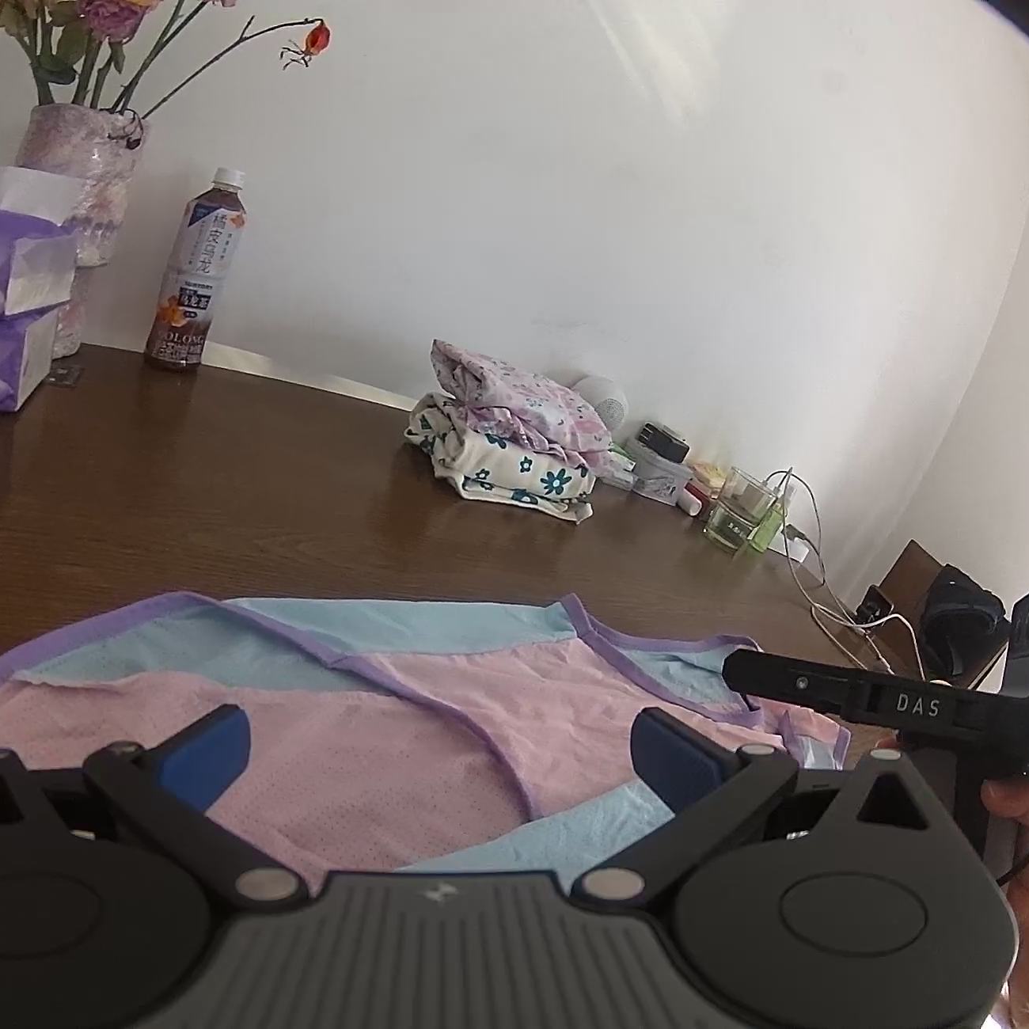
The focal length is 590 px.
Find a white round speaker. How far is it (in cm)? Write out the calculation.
Location: (594, 384)
Edge pixels: (587, 376), (624, 420)
Size in pixels = sqrt((624 - 587)^2 + (420 - 376)^2) = 57 px
Actual size: about 7.7 cm
Distance from the camera = focal length * actual size / size in pixels = 590 * 7.7 / 57 = 79.7 cm
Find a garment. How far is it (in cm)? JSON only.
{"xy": [528, 408], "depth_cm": 52.1}
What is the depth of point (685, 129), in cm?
57.9
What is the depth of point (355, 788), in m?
0.219
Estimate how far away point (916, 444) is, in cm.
118.2
